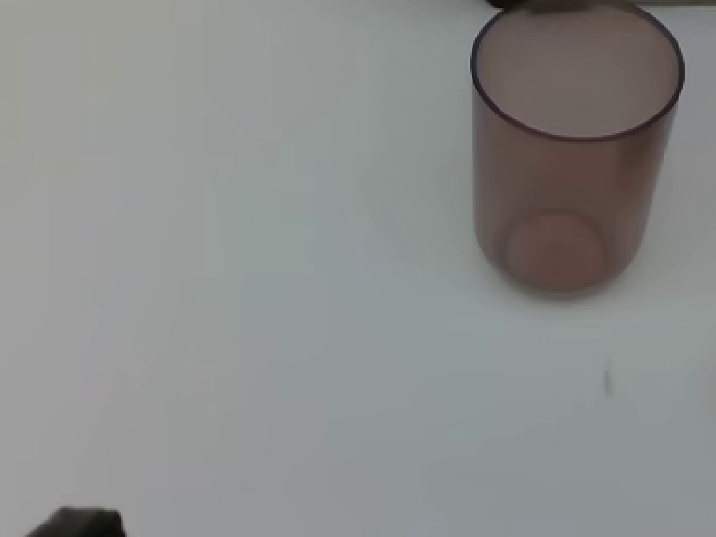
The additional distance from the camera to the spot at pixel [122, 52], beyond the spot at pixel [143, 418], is 0.12 m.
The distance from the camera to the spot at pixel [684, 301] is 0.44 m.
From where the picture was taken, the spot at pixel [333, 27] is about 0.55 m away.
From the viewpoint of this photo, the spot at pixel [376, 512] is 0.40 m away.
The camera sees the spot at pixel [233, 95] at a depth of 0.53 m.
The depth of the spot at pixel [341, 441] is 0.42 m.
